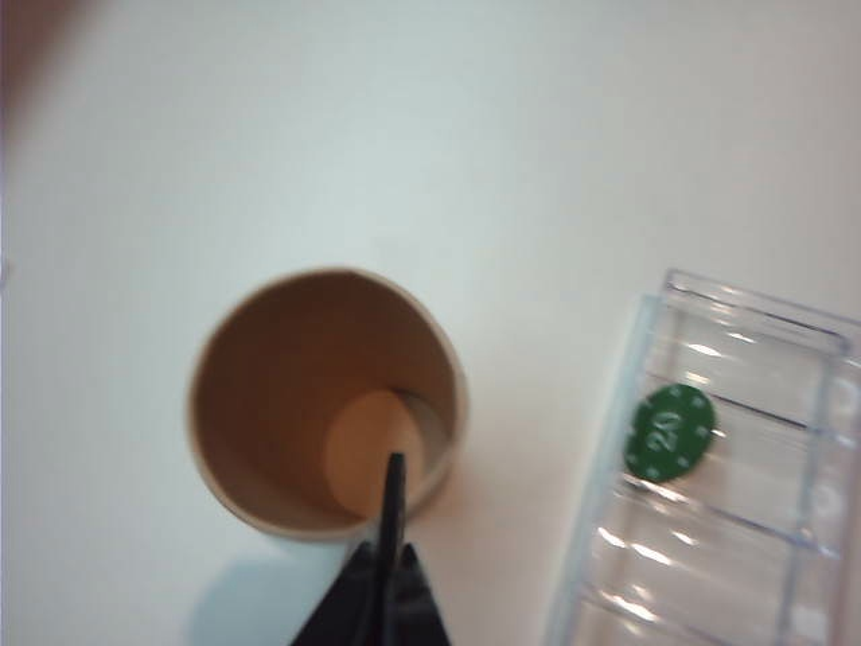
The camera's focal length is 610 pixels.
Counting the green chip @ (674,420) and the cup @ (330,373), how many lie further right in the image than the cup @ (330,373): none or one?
one
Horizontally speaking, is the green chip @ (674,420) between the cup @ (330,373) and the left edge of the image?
no
